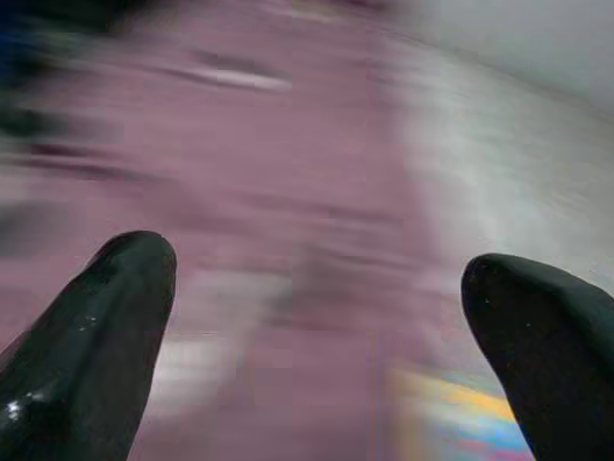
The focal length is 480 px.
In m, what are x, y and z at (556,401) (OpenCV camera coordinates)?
(0.038, 0.026, 0.073)

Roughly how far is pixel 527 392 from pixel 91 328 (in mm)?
71

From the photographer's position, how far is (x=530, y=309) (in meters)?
0.080

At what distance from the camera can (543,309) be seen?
76mm

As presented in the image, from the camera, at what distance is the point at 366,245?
44.0 cm

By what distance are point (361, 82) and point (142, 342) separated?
2.596ft

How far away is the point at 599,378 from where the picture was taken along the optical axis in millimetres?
64

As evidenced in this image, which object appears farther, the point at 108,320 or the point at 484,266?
the point at 484,266

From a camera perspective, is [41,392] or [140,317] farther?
[140,317]

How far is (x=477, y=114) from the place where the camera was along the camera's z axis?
2.749 feet

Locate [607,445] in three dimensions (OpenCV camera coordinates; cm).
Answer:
(4.0, 2.8, 6.3)

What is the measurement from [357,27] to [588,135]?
480 mm

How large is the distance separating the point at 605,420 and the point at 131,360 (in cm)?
6.9

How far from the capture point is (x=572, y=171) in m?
0.818

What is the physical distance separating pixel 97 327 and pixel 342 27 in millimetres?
905

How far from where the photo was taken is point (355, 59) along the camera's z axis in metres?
0.838

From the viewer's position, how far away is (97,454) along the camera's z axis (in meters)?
0.064

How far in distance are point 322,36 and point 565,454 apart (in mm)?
867

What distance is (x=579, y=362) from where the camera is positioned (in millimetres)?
68

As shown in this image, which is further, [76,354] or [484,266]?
[484,266]

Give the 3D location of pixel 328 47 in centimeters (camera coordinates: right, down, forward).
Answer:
(3.7, -32.3, 83.9)
